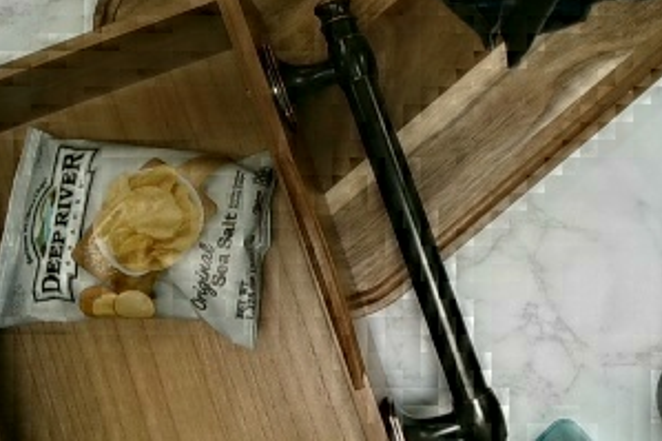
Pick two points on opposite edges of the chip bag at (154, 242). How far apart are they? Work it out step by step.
True size ≈ 17.3 cm
Edge pixels: (6, 227), (261, 254)
Size in the image = √((261 - 6)² + (254 - 227)²) = 256 px
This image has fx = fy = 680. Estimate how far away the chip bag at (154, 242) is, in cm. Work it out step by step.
Distance = focal length × true size / size in the image = 680 × 17.3 / 256 = 46.0 cm
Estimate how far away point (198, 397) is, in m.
0.46
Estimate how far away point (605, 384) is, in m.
0.47
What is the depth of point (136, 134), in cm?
47.7
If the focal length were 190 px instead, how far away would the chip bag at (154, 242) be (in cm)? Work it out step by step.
Distance = focal length × true size / size in the image = 190 × 17.3 / 256 = 12.8 cm
